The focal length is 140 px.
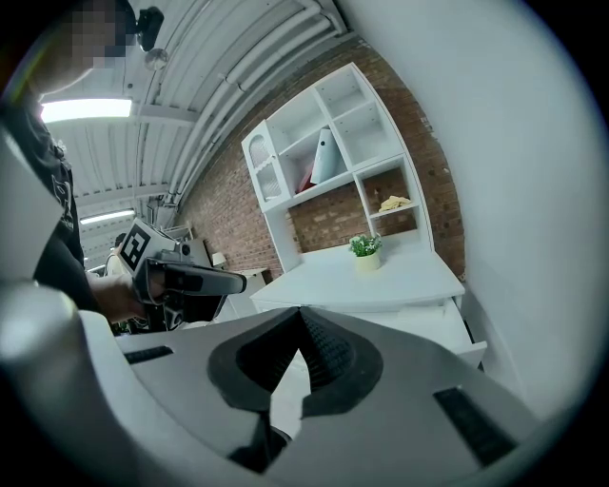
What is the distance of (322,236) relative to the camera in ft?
4.045

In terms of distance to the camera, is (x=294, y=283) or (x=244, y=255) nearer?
(x=294, y=283)

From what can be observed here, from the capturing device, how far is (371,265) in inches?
26.43

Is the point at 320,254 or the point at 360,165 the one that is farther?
the point at 320,254

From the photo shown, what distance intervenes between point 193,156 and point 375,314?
2.645 meters

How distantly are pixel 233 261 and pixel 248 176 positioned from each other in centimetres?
128.9

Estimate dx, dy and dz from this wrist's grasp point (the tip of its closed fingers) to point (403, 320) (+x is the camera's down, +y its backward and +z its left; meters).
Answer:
(0.256, -0.322, -0.387)

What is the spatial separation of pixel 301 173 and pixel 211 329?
45.76 inches

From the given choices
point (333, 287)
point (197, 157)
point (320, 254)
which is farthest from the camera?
point (197, 157)

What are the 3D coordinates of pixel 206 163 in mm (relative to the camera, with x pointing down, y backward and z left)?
(-1198, -1900, 1546)

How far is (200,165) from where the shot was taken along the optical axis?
1.871 metres

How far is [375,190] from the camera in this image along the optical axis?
0.930 meters

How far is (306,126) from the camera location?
981 mm

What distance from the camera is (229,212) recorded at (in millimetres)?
1845

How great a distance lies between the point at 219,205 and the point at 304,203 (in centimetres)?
145.4

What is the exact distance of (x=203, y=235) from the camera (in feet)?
8.174

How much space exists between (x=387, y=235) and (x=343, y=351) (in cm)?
107.6

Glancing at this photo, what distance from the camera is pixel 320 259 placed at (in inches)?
47.23

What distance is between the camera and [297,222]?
132.8cm

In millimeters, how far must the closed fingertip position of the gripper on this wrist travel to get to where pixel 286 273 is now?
1031

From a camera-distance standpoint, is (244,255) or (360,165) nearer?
(360,165)

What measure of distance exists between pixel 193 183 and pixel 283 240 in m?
2.425

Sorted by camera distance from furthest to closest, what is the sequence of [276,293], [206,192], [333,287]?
[206,192], [276,293], [333,287]

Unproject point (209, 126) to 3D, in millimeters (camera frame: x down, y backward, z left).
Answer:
(-1330, -1288, 1110)

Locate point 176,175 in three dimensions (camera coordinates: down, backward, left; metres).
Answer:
(-1.003, -1.765, 2.028)

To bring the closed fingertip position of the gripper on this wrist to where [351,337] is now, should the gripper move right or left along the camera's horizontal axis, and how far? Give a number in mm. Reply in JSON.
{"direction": "right", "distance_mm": 33}

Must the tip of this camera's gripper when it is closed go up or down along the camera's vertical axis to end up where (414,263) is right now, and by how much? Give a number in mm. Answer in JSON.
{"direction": "down", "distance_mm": 68}
